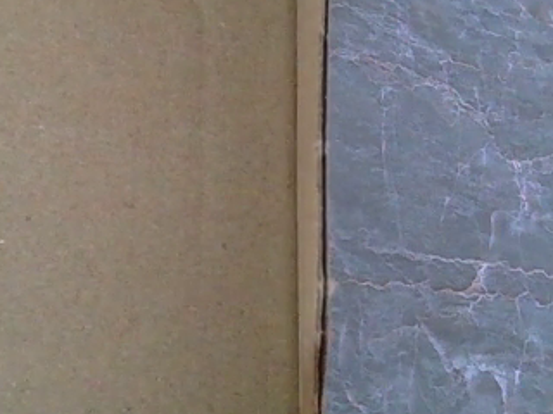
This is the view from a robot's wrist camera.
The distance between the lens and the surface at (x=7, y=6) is 145 millimetres.
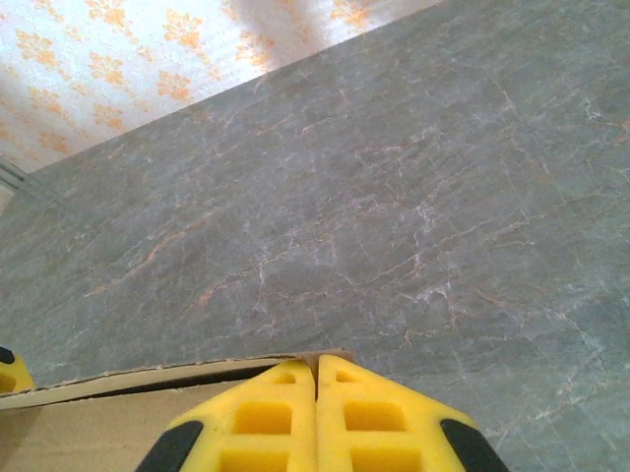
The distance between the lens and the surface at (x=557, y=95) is 307 millimetres.
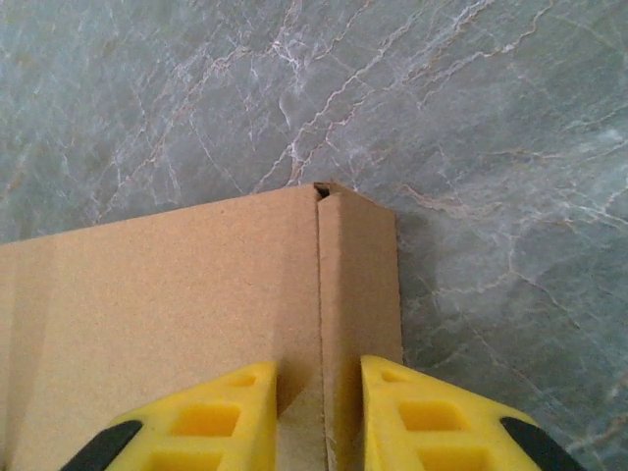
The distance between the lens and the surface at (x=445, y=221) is 113 millimetres.
